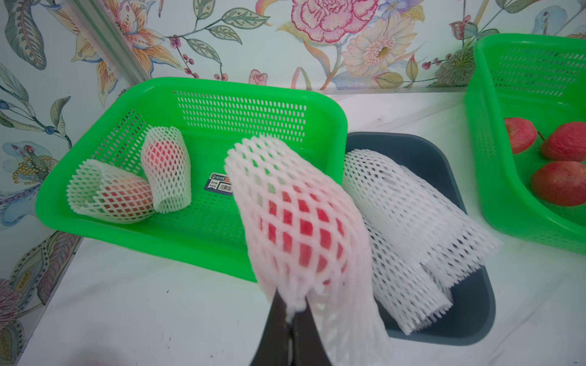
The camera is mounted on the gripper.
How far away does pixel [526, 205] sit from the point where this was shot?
About 21.8 cm.
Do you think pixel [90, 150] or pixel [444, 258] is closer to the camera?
Pixel [444, 258].
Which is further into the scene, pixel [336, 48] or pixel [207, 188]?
Pixel [336, 48].
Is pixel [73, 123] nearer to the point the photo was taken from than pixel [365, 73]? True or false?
True.
